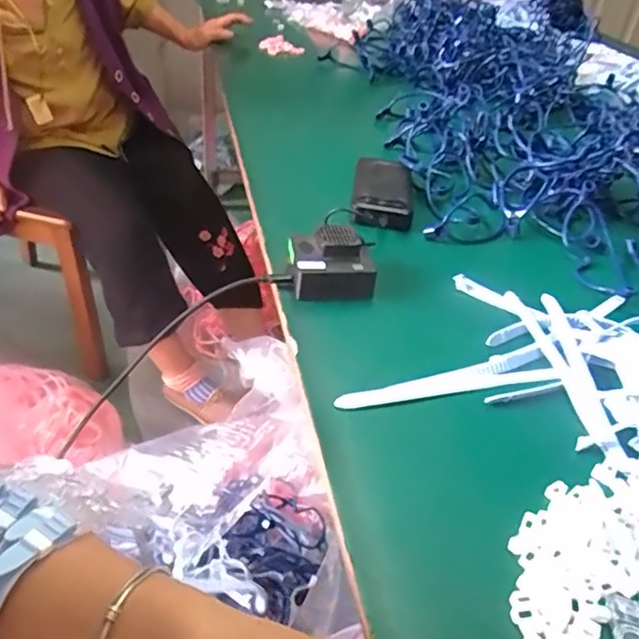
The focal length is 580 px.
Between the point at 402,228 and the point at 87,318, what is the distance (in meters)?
0.93

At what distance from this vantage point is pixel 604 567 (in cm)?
36.0

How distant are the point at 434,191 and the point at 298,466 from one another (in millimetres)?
421

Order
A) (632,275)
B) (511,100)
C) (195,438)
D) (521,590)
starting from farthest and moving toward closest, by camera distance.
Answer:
1. (511,100)
2. (195,438)
3. (632,275)
4. (521,590)

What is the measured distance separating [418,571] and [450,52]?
45.25 inches

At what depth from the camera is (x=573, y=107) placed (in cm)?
111.8

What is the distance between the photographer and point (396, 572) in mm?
394

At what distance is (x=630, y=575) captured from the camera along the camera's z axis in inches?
14.02

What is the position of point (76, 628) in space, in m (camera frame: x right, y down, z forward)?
(-0.109, 0.139, 0.264)

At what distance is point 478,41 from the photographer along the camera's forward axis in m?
1.20

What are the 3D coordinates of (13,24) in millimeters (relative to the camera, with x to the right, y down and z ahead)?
(-546, -526, 1039)

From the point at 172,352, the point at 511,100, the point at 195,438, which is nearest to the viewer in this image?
the point at 195,438

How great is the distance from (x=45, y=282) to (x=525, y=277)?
5.465 ft

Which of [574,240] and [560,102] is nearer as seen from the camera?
[574,240]

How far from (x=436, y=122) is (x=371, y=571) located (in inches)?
26.62

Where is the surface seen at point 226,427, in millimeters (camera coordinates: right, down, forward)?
(-132, 153, 832)

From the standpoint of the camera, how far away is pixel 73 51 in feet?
3.76

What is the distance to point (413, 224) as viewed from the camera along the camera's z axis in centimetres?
70.0

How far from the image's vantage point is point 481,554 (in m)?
0.41

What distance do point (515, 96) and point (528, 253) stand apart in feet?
1.66

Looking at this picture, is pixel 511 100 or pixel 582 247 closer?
pixel 582 247

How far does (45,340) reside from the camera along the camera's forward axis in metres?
1.84

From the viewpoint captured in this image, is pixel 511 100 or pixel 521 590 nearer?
pixel 521 590
